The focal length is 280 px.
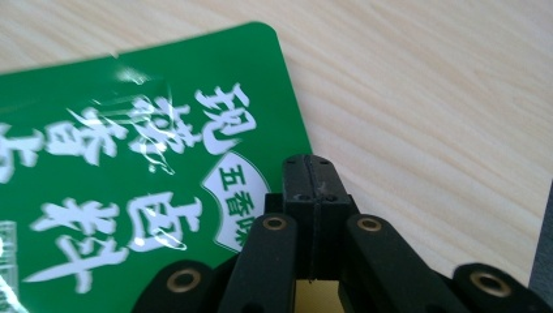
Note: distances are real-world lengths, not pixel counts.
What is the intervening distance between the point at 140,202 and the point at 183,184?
0.018m

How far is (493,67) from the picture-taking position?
18.3 cm

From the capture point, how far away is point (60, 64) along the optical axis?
127 mm

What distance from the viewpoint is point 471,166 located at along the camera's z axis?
162mm

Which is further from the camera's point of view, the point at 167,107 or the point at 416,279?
the point at 167,107

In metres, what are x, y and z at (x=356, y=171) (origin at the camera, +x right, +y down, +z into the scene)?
(0.041, 0.008, 0.146)

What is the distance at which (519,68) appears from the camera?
0.188 metres

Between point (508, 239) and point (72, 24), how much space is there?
0.824 ft

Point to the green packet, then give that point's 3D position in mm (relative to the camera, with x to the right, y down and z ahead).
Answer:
(132, 149), at (-61, -3, 119)

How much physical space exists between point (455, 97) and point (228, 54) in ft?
0.450

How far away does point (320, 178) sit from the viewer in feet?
0.286

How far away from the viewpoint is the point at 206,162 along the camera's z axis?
0.124 metres

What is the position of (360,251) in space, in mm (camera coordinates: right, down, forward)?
(18, 21, 62)

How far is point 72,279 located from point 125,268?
2.0cm

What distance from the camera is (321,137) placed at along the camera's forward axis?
0.480 ft

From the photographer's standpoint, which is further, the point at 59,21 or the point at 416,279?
the point at 59,21

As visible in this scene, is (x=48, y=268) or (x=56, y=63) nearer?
(x=48, y=268)

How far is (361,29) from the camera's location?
16.9 cm
